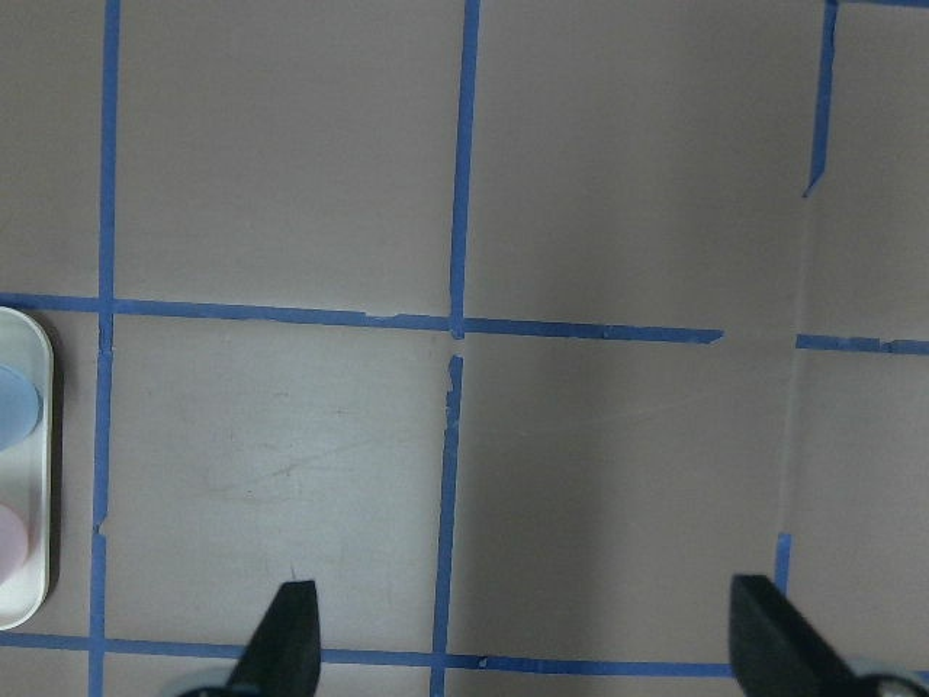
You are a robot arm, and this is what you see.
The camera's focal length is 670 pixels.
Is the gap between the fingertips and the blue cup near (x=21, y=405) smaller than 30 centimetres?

No

